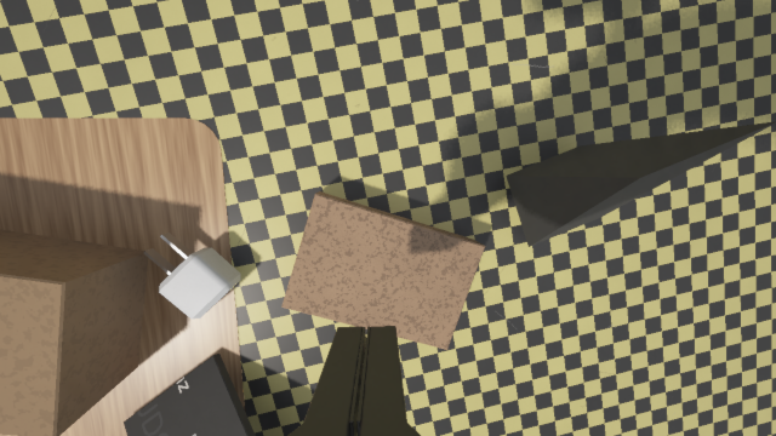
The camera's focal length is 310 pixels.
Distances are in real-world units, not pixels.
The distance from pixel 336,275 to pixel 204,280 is 6.8 centimetres.
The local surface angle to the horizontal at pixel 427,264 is 0 deg.
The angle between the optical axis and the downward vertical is 10 deg.
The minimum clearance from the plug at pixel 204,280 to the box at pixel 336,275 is 2.8 centimetres.
